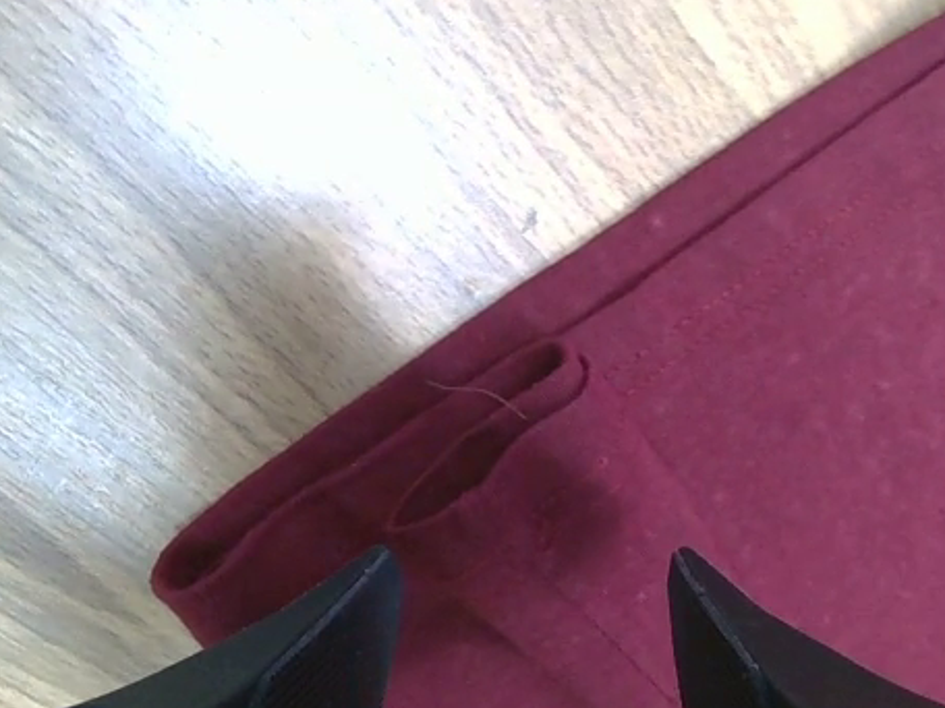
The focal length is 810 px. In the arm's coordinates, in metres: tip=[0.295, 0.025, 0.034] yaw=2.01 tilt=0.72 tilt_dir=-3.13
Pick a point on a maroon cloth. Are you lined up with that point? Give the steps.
Maroon cloth: pixel (892, 363)
Spot straight below the gripper: (509, 549)
Gap right in the image ~ 0.094 m
Gap up in the image ~ 0.032 m
Image right, in the arm's axes = (cos(yaw), sin(yaw)) = (cos(2.01), sin(2.01)) = (-0.425, 0.905)
Image up, in the arm's axes = (-sin(yaw), cos(yaw)) = (-0.905, -0.425)
Move = gap right * image right + gap up * image up = 0.094 * (-0.425, 0.905) + 0.032 * (-0.905, -0.425) = (-0.069, 0.071) m
Target = tip + move = (0.295, 0.025) + (-0.069, 0.071) = (0.226, 0.096) m
Length of the move = sqrt((-0.069)**2 + 0.071**2) = 0.099 m
Lined up (within 0.02 m)? 0.099 >= 0.02, so no
